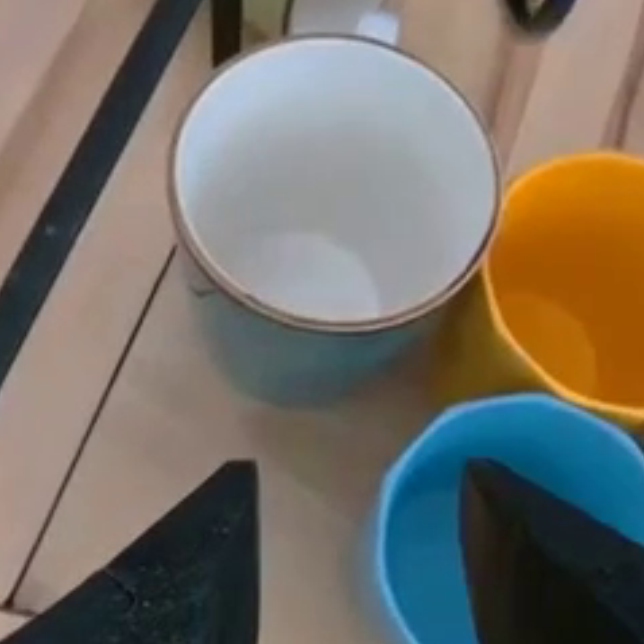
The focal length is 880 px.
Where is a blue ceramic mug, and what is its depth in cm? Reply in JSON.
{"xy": [332, 173], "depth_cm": 27.9}
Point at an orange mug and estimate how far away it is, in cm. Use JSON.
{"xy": [607, 311], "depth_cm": 34.2}
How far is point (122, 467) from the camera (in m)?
0.34
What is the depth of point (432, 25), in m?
0.47
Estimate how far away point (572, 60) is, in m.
0.47
